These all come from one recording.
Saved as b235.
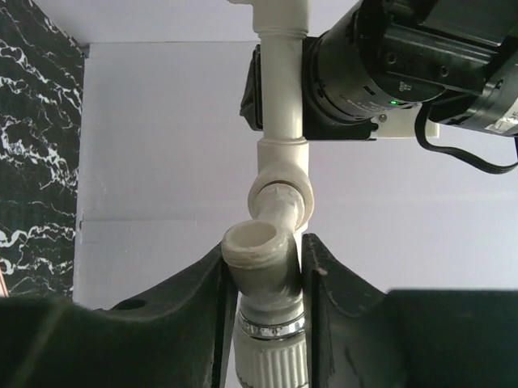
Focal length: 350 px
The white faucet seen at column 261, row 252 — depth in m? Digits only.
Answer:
0.109
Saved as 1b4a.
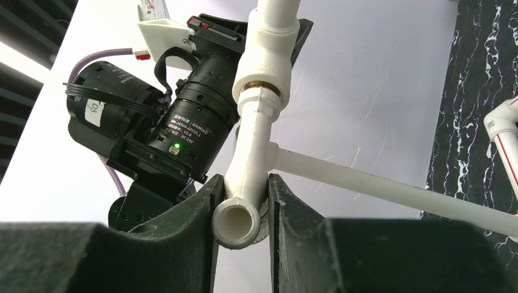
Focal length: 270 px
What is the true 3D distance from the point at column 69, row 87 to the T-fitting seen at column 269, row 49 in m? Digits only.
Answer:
0.155
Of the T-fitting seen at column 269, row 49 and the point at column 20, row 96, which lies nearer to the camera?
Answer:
T-fitting seen at column 269, row 49
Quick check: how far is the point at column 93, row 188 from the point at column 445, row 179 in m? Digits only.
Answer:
0.764
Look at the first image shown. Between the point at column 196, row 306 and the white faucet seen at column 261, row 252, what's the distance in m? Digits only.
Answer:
0.041
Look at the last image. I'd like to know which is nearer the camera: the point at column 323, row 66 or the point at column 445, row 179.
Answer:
point at column 445, row 179
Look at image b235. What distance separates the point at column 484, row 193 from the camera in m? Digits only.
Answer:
0.740
